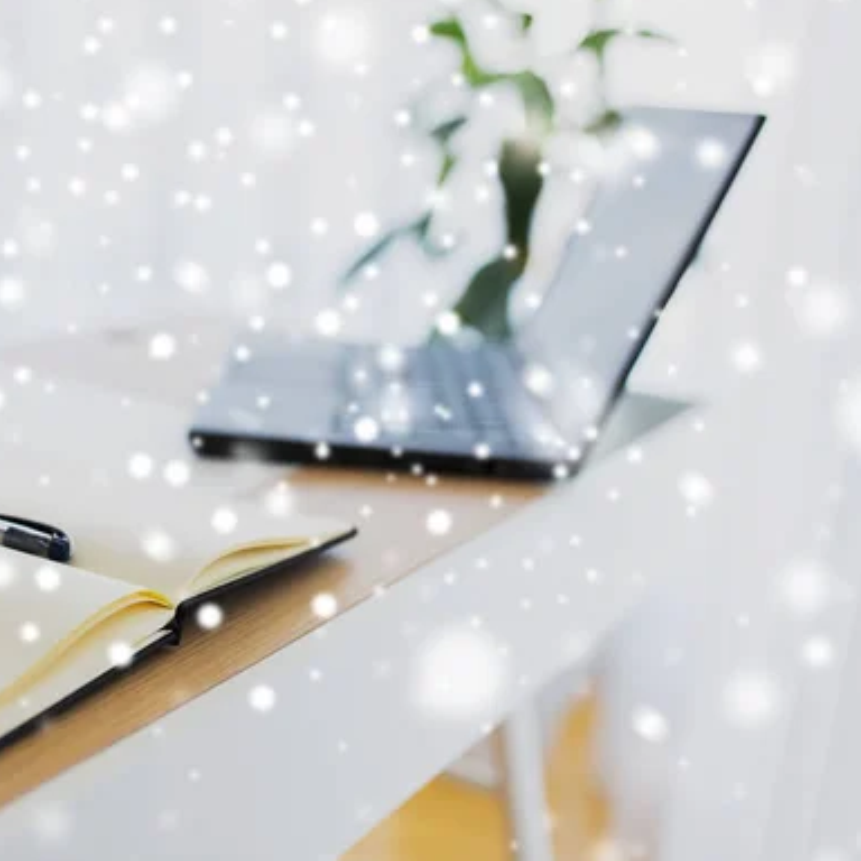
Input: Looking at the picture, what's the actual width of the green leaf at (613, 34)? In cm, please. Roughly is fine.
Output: 2 centimeters
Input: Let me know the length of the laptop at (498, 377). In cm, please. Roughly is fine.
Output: 34 centimeters
